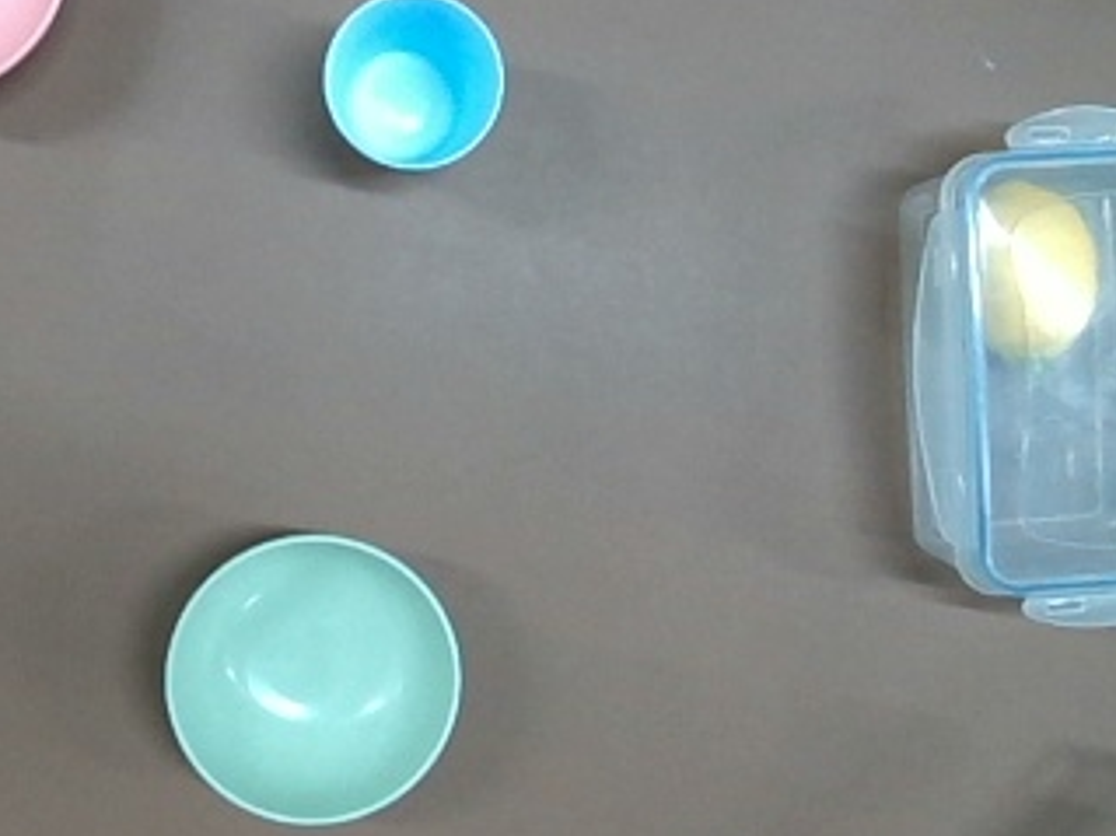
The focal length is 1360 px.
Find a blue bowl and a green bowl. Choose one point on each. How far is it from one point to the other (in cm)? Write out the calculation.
Blue bowl: pixel (418, 75), depth ≈ 64.3 cm
Green bowl: pixel (316, 655), depth ≈ 66.8 cm
Difference in the image plane ≈ 28.5 cm
Depth difference = 66.8 - 64.3 = 2.5 cm
Straight-line distance = sqrt(difference in the image plane^2 + depth difference^2) = sqrt(28.5^2 + 2.5^2) = 28.6 cm
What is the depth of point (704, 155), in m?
0.67
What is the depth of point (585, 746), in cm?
68.3
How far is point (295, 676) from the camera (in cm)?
66.8
